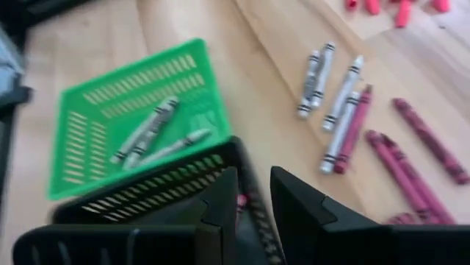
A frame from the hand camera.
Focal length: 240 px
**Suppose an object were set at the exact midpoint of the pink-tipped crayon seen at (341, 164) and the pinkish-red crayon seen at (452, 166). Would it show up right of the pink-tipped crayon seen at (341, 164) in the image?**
yes

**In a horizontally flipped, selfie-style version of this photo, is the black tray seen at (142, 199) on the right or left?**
right

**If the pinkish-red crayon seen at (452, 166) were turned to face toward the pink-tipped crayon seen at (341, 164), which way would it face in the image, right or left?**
left

